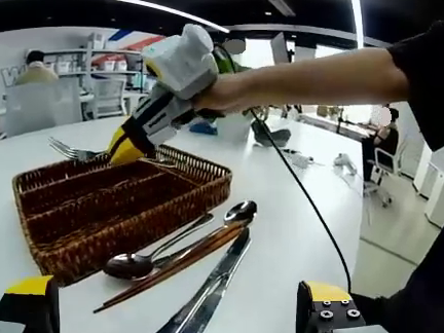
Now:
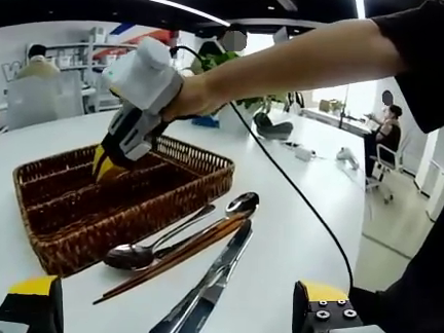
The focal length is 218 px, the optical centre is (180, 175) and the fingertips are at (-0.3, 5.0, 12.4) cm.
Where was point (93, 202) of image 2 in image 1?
[92, 212]
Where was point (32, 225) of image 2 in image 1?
[32, 235]
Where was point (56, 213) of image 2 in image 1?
[55, 222]
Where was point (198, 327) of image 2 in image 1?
out of view
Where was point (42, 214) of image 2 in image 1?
[42, 223]
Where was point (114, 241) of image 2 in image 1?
[114, 250]
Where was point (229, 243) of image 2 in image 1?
[228, 251]
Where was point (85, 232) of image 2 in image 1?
[85, 242]
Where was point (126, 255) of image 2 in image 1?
[126, 265]
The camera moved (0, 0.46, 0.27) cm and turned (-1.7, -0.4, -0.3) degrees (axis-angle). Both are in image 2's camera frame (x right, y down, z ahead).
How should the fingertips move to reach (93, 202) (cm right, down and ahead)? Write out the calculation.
Same point in image 1: (92, 212)
Lens distortion: small
With the camera's turn undone = (92, 212) rotated by (1.7, 0.4, 0.3) degrees = (94, 205)
Shift in y = 205 - 202 = 3 px, too small to triangulate
Estimated depth ≈ 28.4 cm
Right of the camera ≈ -12.2 cm
Down from the camera ≈ 3.9 cm
From the fingertips = (right, down, depth) - fingertips = (-12.2, 3.9, 28.4) - (-0.3, 5.0, 12.4) = (-11.9, -1.1, 16.0) cm
Would the fingertips close on that exact spot? no
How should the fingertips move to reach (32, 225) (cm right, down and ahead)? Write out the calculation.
Same point in image 1: (32, 235)
Lens distortion: too large to triangulate
Estimated depth ≈ 22.3 cm
Right of the camera ≈ -18.7 cm
Down from the camera ≈ 6.4 cm
From the fingertips = (right, down, depth) - fingertips = (-18.7, 6.4, 22.3) - (-0.3, 5.0, 12.4) = (-18.4, 1.4, 9.9) cm
Would the fingertips close on that exact spot? no
